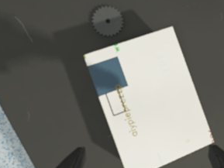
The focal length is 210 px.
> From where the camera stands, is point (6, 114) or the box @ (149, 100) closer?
The box @ (149, 100)
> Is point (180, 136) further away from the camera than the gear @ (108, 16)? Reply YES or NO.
NO
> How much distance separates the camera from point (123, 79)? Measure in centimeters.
23.6 centimeters
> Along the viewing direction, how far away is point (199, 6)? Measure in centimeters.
30.0 centimeters
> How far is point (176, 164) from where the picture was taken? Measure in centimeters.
29.4 centimeters
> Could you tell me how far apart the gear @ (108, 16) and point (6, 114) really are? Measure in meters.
0.180 meters
